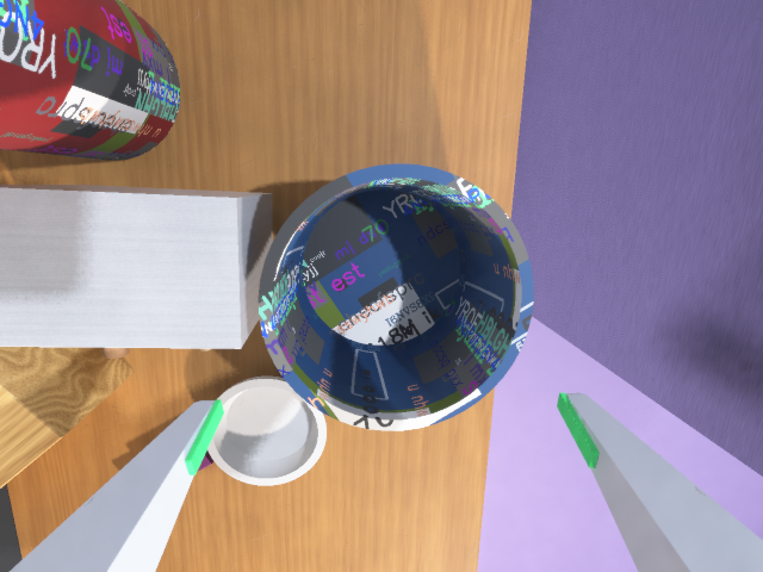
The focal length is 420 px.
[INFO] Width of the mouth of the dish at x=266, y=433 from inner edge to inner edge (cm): 5.5
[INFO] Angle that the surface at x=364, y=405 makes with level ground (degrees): 88
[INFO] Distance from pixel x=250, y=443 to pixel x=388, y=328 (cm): 10.2
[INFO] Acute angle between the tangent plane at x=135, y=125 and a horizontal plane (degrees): 90
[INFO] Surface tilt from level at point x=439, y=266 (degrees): 0
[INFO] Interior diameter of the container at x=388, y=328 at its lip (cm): 9.0
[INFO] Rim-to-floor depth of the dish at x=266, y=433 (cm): 1.1
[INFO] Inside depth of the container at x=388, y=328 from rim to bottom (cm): 6.6
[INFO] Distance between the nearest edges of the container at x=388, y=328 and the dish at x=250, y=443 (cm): 2.9
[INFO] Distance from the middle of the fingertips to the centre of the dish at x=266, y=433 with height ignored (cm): 8.9
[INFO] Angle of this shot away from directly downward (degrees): 14
